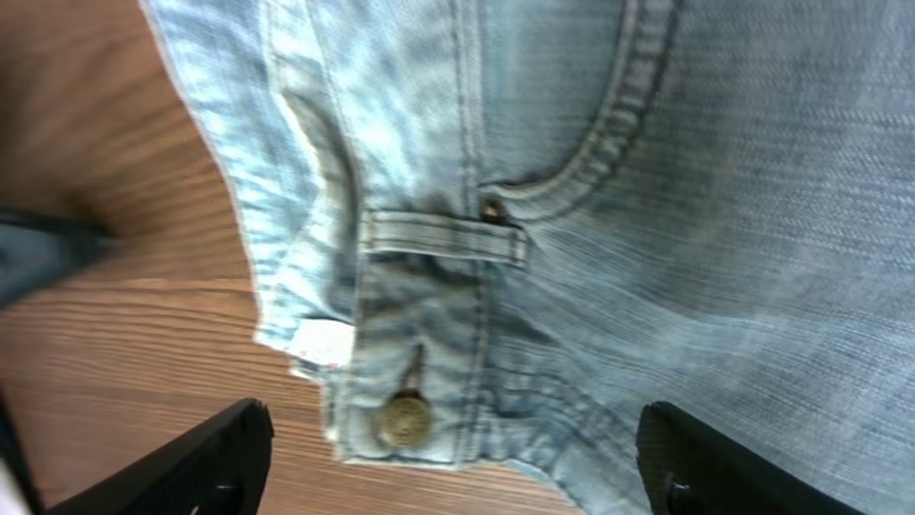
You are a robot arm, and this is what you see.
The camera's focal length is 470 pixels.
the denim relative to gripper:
Right 5 cm / up 2 cm / forward 9 cm
